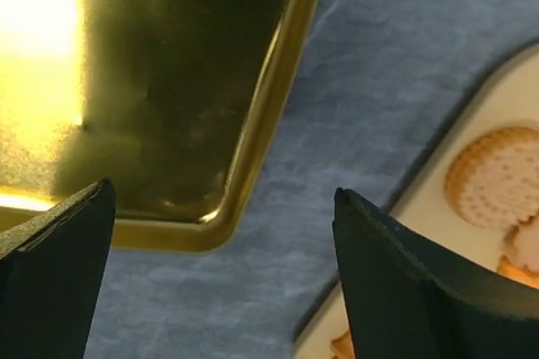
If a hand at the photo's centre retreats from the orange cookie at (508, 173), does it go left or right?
left
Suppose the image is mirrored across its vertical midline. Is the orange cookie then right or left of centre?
left
